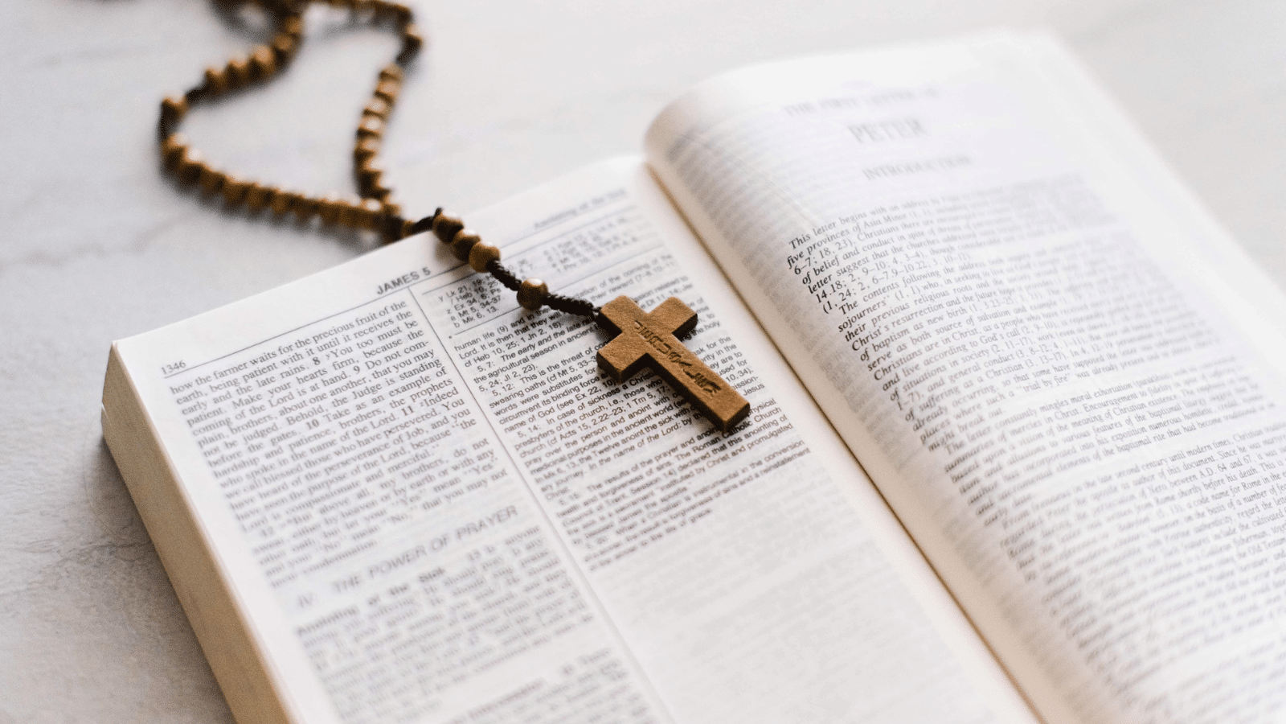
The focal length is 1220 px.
1. I'd like to know the width of the left page seen at (542,500). (in centimetres)
11.2
2. Depth to the left page seen at (542,500), please. (in centimetres)
24.0
3. Report the point-to-point distance between the left page seen at (542,500) and the wooden cross pendant seen at (666,355). (in centimetres)
4.0
